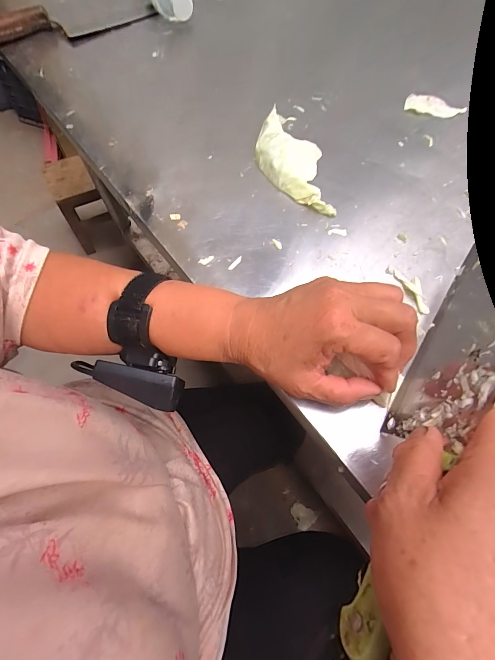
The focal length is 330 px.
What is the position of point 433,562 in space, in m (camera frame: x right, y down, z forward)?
(0.071, 0.089, 0.124)

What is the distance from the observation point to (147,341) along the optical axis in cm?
25.1

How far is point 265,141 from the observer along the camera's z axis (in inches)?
14.82

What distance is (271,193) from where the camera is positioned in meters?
0.361

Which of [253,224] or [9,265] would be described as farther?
[253,224]

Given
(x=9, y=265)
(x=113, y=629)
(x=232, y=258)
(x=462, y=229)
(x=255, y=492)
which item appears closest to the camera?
(x=113, y=629)

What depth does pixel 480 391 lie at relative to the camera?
7.23 inches

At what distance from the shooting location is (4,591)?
14.7cm

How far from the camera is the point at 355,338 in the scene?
8.02 inches

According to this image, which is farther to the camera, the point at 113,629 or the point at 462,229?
the point at 462,229

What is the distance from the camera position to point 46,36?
50.5cm

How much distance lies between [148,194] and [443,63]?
3.458 ft

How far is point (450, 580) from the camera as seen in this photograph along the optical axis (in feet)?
0.392

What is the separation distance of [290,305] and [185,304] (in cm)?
8.1

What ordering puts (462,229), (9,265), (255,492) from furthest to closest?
(255,492) → (462,229) → (9,265)

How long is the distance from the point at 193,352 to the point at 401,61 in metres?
1.157

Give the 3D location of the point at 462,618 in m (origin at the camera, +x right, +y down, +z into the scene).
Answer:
(0.075, 0.100, 0.113)

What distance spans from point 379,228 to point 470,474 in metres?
0.276

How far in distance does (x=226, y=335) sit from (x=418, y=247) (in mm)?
234

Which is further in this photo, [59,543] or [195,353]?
[195,353]

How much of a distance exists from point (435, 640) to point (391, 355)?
134 millimetres

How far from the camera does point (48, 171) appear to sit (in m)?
1.099

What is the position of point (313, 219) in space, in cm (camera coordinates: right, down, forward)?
(7.0, -11.8, 34.9)
